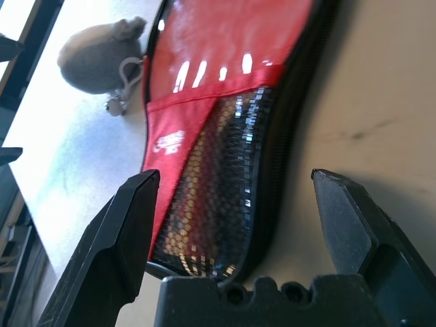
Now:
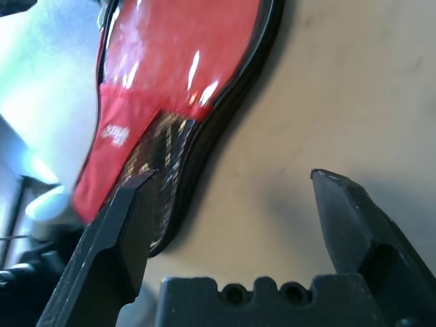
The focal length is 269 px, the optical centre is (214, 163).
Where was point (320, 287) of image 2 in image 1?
on the gripper
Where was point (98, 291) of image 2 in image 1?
on the gripper
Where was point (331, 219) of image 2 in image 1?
on the gripper
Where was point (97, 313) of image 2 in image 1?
on the gripper
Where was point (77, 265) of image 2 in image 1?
on the gripper
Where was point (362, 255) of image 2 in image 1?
on the gripper
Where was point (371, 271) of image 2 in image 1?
on the gripper
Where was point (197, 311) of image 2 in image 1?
on the gripper
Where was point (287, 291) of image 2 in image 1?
on the gripper
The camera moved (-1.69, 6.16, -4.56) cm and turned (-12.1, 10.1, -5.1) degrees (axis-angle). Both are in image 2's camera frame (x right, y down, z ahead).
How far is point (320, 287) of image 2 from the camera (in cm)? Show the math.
Same point in image 1: it moves with the camera, so can't triangulate
Depth by eye ≈ 6.1 cm
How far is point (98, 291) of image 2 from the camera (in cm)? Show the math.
Same point in image 1: it moves with the camera, so can't triangulate
Depth by eye ≈ 7.2 cm
